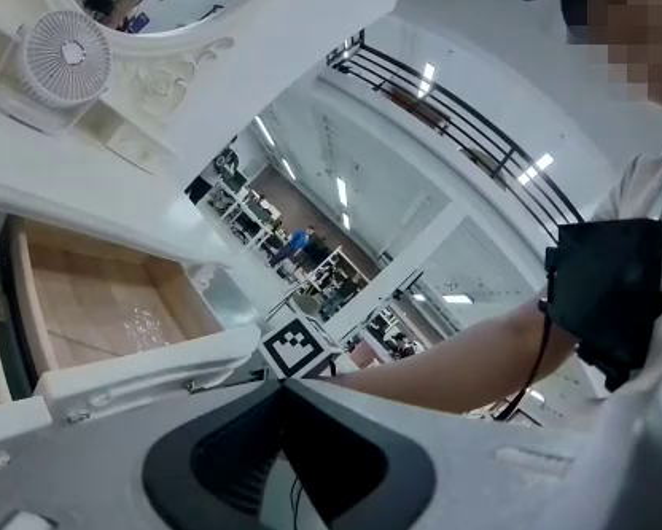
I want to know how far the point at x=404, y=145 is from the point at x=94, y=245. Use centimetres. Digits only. 302.0
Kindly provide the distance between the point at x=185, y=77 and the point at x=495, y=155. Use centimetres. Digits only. 369.6
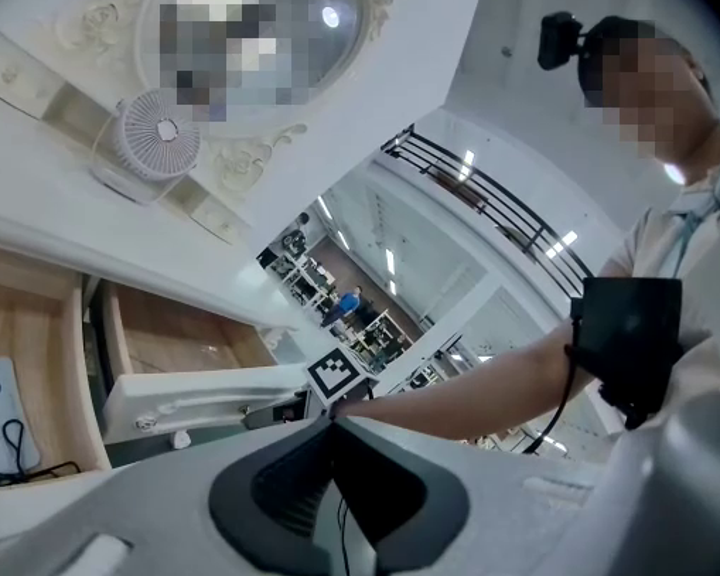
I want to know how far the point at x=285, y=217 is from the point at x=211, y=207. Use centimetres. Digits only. 41.5
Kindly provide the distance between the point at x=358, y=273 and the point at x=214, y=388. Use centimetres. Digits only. 480.9
